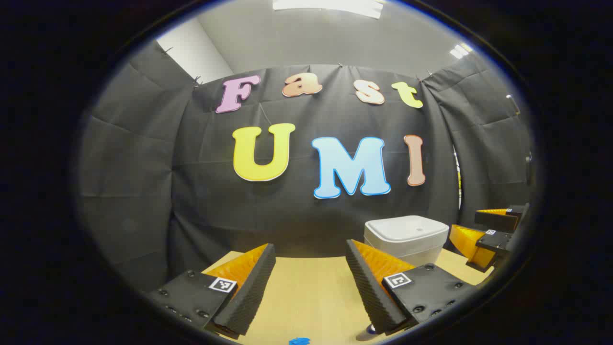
In the comparison between point (307, 71) and point (355, 251), the closer to the camera is point (355, 251).
Comparing how far point (378, 213) and point (312, 272) are from the camera, the nearer is point (312, 272).
The direct distance between point (378, 213) and point (307, 71) works out to 1151 mm.
Along the camera's viewing axis, point (255, 166) is 774 mm out.
The camera's distance to point (336, 192) comes out to 754 mm.
Point (295, 222) and point (312, 272) sit about 311 mm from each other.
Along the camera's viewing axis, point (295, 222) is 762 mm out.
